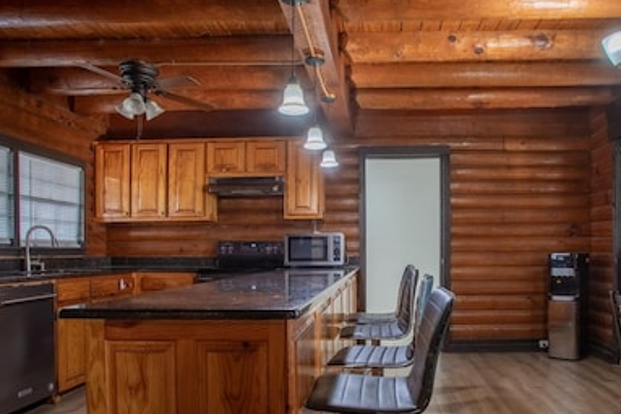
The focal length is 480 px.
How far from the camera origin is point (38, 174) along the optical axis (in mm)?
4942

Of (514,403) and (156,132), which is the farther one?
(156,132)

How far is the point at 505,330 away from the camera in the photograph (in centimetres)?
500

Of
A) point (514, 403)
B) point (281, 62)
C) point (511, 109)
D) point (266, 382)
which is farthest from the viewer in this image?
point (511, 109)

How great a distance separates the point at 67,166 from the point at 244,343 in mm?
4570

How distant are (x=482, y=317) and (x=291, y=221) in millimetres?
2448

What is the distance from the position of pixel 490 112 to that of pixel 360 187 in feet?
5.49

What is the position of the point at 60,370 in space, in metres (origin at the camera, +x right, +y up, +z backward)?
(-1.88, -1.27, -3.82)

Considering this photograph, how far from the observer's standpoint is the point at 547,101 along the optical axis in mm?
4663

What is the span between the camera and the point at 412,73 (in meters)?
4.25

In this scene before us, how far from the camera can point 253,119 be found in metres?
5.76

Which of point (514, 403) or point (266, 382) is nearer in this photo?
point (266, 382)

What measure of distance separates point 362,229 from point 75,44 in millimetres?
3080

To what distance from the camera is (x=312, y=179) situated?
5.23 metres

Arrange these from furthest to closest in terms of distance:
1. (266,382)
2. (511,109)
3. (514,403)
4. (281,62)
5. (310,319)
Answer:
(511,109) → (281,62) → (514,403) → (310,319) → (266,382)

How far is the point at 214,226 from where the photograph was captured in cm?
573

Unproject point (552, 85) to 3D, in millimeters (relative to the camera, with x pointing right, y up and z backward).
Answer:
(2195, 1093, -4191)

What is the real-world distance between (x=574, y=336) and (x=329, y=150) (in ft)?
10.4

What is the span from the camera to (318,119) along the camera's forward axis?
537 centimetres

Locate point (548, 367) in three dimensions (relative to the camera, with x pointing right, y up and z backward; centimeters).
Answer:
(231, -155, -420)

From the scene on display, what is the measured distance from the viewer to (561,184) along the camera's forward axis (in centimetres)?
509

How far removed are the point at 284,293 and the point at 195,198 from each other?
3.61m

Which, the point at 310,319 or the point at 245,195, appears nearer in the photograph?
the point at 310,319
